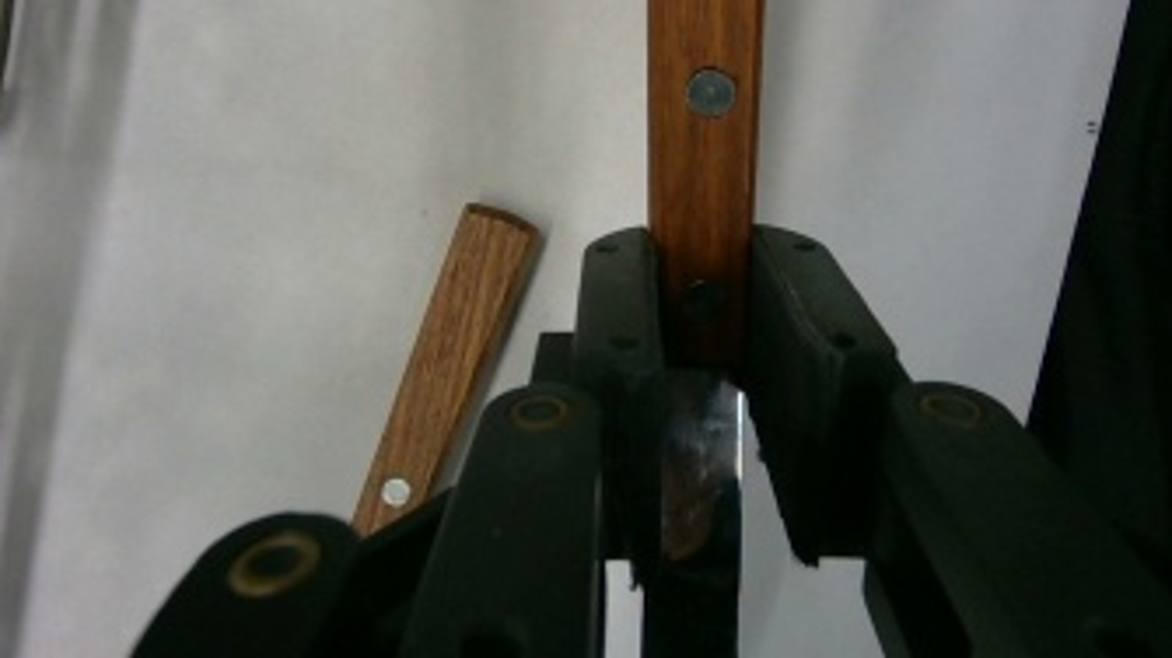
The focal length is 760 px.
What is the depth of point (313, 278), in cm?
16.4
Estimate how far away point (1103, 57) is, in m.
0.167
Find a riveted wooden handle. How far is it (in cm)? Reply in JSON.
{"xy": [495, 243], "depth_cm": 15.5}
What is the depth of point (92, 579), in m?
0.165
